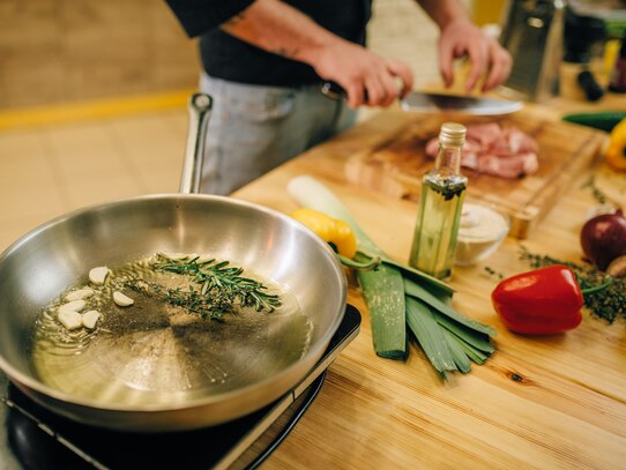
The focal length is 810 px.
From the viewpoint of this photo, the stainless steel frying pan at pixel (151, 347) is 0.642 metres away.
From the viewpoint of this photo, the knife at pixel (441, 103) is 1.064 metres away.
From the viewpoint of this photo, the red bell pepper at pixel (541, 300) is 0.720 metres away.
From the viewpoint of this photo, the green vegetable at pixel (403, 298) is 0.744 metres away.
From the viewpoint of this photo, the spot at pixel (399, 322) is 0.724 metres away.
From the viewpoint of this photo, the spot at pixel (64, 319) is 0.661 metres away.
